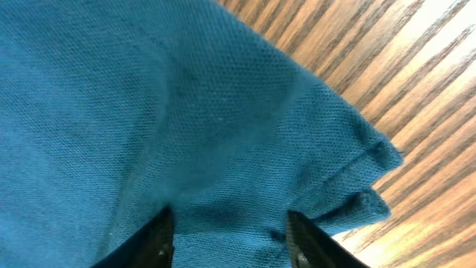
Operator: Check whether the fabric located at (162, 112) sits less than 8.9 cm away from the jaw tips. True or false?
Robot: True.
